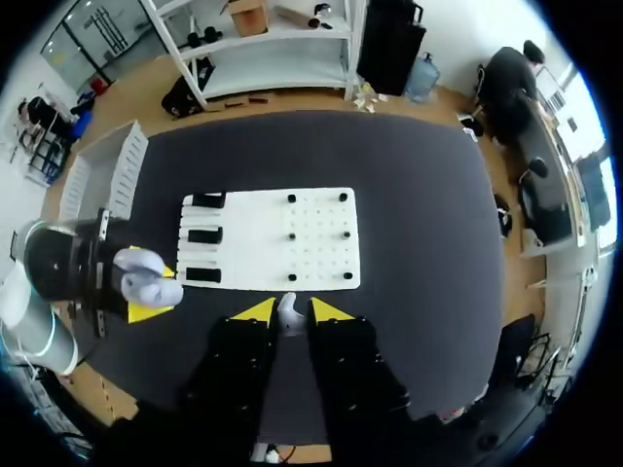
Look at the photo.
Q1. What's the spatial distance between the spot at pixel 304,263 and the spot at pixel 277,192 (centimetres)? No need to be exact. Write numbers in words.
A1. Twelve centimetres

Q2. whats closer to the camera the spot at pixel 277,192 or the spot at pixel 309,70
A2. The spot at pixel 277,192

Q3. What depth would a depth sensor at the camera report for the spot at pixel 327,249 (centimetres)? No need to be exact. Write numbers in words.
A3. Thirty centimetres

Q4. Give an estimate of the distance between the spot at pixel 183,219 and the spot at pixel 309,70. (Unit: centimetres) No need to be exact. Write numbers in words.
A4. One hundred forty-nine centimetres

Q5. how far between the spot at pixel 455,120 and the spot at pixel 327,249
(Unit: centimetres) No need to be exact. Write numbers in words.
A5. One hundred ninety-six centimetres

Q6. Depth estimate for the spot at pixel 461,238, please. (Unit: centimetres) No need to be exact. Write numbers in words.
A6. Thirty centimetres

